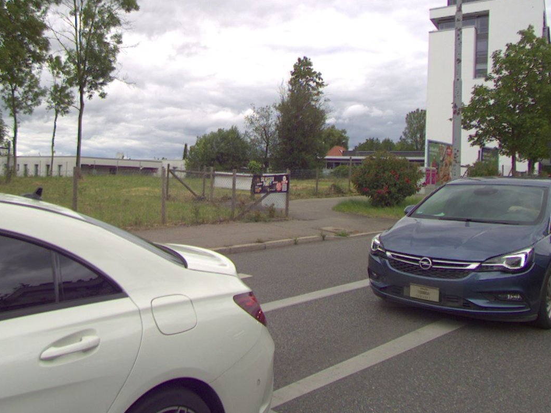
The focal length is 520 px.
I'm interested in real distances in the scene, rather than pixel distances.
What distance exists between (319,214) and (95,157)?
154ft

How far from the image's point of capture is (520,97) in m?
28.5

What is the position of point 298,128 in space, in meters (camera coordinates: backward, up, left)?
(-59.61, 8.51, -2.47)

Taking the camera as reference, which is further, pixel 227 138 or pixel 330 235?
pixel 227 138

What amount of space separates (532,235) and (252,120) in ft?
188

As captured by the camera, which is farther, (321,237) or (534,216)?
(321,237)

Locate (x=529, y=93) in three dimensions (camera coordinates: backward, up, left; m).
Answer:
(-28.02, 5.47, -12.37)

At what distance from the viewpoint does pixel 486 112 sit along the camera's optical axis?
28.1 m

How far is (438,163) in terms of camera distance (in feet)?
114

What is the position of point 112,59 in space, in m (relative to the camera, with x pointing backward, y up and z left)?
(-30.38, 8.65, 9.95)

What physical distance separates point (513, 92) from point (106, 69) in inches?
854

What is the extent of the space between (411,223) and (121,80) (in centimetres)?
2973

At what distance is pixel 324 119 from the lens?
5917cm

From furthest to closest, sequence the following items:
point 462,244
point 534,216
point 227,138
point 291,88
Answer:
point 291,88, point 227,138, point 534,216, point 462,244

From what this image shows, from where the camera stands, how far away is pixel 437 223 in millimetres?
6012

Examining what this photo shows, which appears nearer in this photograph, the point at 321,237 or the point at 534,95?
the point at 321,237

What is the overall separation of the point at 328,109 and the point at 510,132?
30.5m

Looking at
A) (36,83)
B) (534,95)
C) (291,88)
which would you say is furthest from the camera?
(291,88)

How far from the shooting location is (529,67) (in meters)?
28.2

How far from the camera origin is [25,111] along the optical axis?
119 ft

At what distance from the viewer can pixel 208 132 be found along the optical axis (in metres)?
55.5

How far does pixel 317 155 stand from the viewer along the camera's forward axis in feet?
220

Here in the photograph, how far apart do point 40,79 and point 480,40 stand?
62312mm
